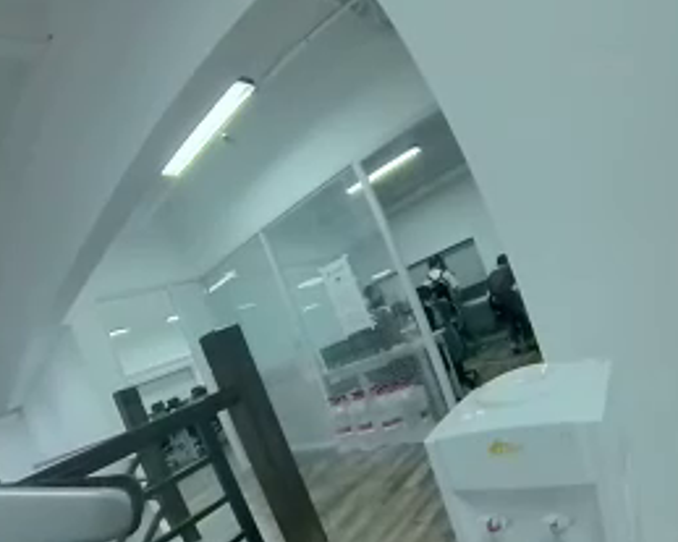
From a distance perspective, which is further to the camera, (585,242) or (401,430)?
(401,430)

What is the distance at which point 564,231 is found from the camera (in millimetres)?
859

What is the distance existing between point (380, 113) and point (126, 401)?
110.72 inches

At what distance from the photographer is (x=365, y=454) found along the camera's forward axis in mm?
3214

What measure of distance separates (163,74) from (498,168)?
131.9 cm

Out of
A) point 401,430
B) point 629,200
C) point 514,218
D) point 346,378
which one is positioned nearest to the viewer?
point 629,200

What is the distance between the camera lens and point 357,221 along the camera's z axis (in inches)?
136.25

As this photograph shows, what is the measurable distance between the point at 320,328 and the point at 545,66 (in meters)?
3.180

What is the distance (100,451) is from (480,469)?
1.163 m

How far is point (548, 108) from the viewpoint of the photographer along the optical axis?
2.806 ft

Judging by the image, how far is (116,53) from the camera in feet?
5.523

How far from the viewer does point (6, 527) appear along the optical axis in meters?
0.111

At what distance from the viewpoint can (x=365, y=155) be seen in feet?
10.513

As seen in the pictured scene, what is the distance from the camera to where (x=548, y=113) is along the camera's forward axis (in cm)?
85.6

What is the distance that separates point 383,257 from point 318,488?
1.990 m

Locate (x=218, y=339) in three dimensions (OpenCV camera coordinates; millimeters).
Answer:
(-524, 284, 1644)

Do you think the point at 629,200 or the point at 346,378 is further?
the point at 346,378

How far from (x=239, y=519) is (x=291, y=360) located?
2644 mm

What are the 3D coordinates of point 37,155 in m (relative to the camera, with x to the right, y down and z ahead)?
(-2.056, -0.917, 2.373)

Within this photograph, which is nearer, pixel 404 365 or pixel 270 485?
pixel 270 485

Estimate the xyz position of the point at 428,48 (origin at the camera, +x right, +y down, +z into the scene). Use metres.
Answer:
(0.230, -0.579, 1.001)

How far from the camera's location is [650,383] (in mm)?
752

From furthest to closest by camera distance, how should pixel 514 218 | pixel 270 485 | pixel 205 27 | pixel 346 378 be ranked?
pixel 346 378, pixel 270 485, pixel 205 27, pixel 514 218
